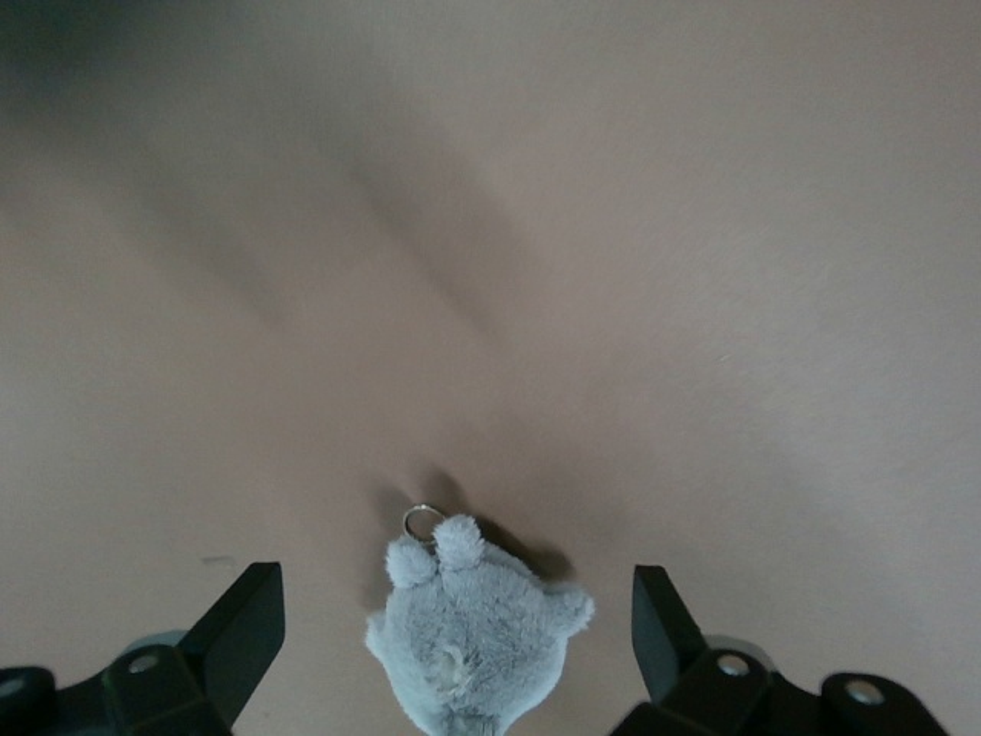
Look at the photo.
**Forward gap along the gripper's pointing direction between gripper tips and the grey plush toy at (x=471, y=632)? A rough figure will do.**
10 centimeters

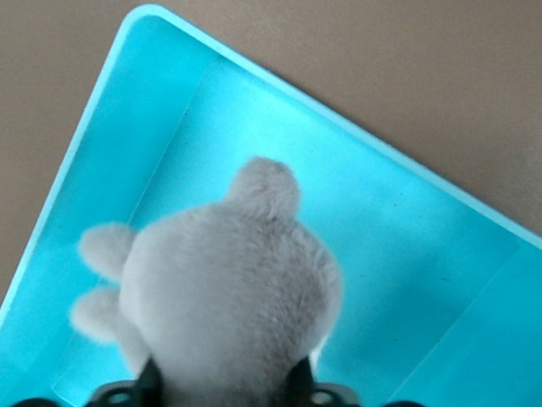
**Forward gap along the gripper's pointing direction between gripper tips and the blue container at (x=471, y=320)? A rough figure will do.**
11 centimeters

